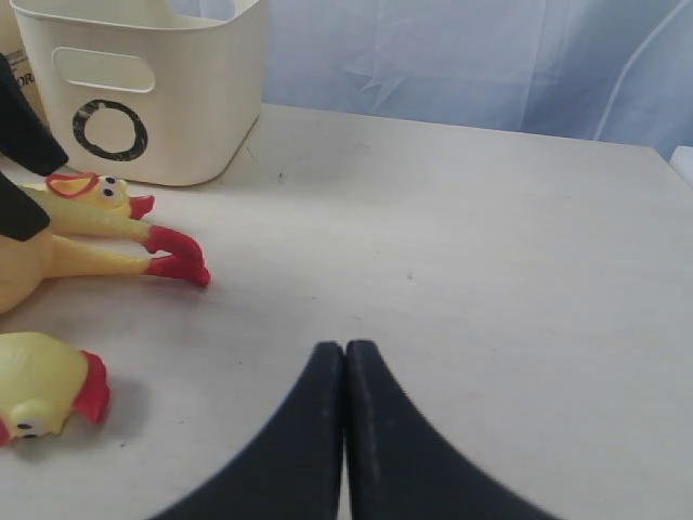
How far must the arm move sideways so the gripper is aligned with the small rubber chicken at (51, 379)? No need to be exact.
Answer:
My estimate is 15 cm left.
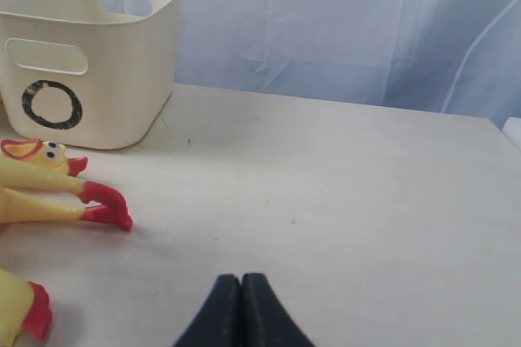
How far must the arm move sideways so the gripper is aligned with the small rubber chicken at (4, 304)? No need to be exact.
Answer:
My estimate is 15 cm left.
